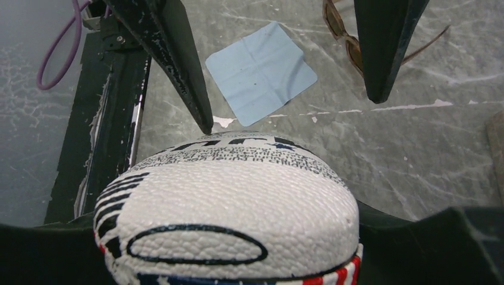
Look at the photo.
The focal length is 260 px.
Q1. Please work out how wide the light-blue cloth is. Use centimetres. Number only.
A1. 13.5

Q2. So how far away from us is the light-blue cloth in this picture? Use centimetres. Number only.
A2. 38.6

